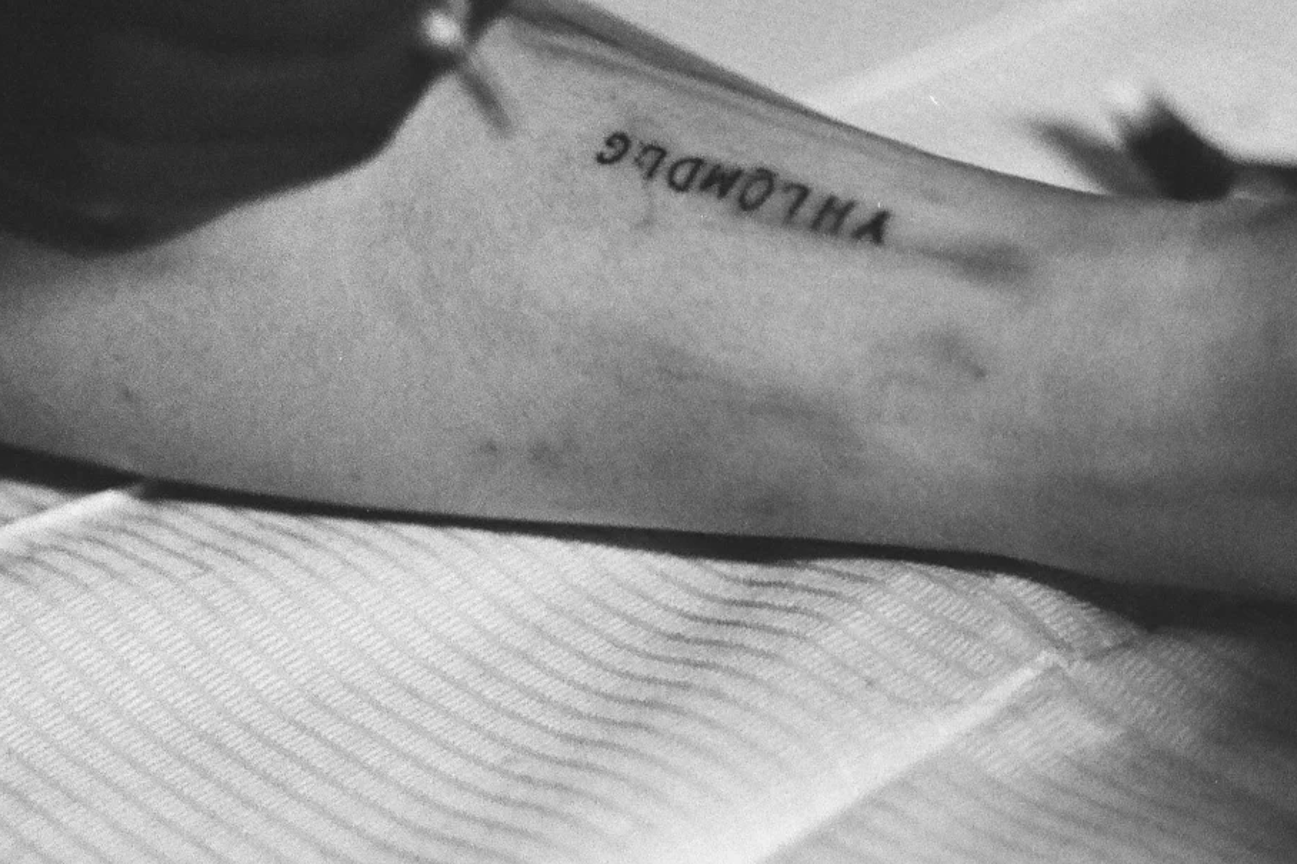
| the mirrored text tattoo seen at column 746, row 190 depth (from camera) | 75.4 centimetres. |
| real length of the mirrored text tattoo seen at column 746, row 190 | 4.8 centimetres. |
